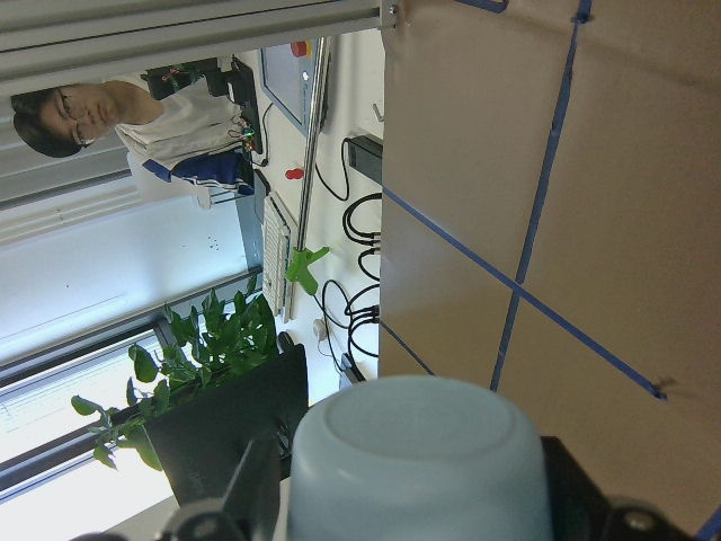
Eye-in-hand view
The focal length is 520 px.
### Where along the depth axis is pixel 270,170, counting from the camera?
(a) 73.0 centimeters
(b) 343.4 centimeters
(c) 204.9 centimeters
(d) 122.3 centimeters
d

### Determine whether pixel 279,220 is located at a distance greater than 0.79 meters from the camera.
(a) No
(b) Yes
b

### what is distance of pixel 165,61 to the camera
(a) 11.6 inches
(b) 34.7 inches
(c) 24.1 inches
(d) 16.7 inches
d

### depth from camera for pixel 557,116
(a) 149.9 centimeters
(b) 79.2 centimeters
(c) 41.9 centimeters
c

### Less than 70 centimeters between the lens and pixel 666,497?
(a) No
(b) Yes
b

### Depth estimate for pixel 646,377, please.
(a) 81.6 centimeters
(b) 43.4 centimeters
b

